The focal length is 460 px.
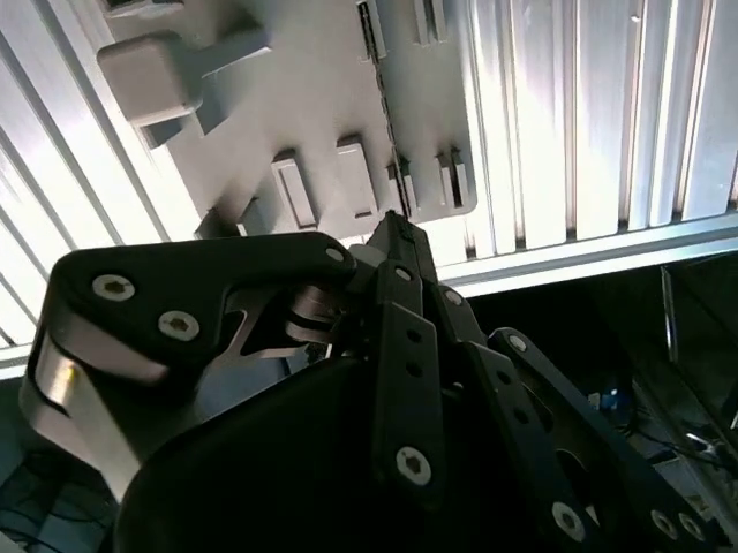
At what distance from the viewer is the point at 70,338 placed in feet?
0.238

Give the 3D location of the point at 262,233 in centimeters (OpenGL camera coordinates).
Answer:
(-7.9, 3.0, -34.2)

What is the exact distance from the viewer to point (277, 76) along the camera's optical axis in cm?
29.5

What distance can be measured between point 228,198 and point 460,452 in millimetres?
301

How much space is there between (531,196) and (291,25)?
0.204 metres

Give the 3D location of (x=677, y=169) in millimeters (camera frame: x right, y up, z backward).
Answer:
(225, 75, -329)

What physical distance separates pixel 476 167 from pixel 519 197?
43mm

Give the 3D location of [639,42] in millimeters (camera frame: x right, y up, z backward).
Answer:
(171, 145, -284)

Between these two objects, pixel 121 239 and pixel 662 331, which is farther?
pixel 662 331

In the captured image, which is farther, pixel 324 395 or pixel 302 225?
pixel 302 225

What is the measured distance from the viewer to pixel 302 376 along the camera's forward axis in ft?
0.272

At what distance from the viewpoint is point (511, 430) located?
0.265 feet

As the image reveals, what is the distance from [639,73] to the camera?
29.3 centimetres

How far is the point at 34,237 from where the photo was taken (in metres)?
0.372

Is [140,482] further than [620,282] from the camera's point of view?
No

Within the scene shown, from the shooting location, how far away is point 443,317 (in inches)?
4.70

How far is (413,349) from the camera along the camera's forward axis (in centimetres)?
9.2

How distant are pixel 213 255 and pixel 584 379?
1136 millimetres

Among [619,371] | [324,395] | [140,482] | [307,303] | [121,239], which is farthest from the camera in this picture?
[619,371]

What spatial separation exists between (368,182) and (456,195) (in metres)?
0.062

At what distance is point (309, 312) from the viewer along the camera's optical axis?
113mm

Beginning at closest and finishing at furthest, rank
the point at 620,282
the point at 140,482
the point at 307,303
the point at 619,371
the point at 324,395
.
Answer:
the point at 140,482 < the point at 324,395 < the point at 307,303 < the point at 619,371 < the point at 620,282

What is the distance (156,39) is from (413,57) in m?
0.172
